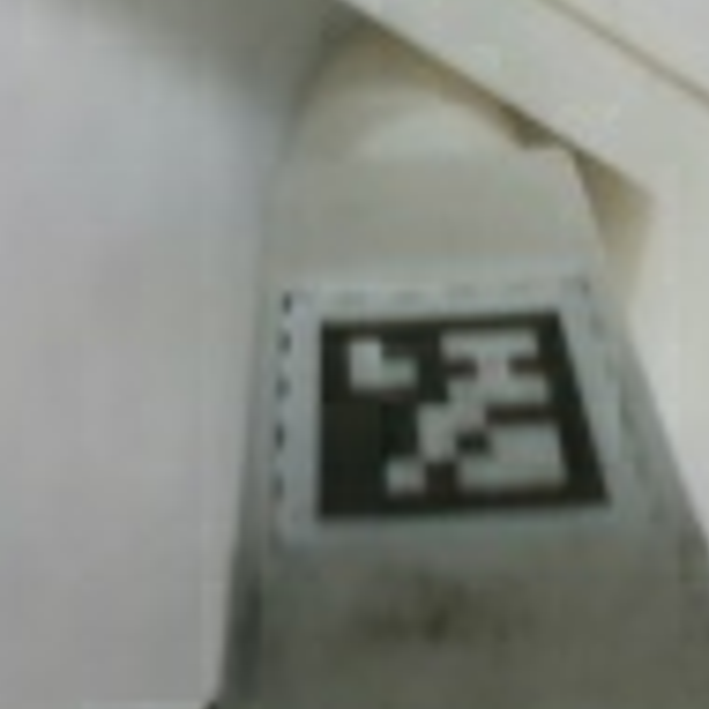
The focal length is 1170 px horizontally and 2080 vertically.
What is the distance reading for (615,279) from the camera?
0.13 m

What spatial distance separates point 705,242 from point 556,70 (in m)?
0.02

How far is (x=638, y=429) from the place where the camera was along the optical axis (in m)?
0.08

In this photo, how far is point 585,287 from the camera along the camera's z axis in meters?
0.09

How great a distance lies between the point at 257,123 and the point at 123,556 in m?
0.04

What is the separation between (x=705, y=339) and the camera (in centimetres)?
12.7

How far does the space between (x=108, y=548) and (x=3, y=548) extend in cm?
1.3

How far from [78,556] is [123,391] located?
0.046 ft

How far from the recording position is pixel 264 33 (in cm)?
14.3

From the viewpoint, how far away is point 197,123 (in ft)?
0.48

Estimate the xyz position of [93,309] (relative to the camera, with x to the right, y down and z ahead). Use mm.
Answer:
(-33, -3, 149)

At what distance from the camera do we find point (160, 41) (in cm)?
14.3

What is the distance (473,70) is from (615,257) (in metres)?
0.02

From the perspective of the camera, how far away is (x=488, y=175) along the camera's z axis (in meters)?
0.12

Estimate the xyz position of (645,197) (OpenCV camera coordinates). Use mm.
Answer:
(31, -9, 124)

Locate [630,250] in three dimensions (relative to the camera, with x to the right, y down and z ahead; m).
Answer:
(0.030, -0.006, 0.125)

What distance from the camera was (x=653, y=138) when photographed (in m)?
0.12

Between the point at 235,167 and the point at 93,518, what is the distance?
1.27 inches
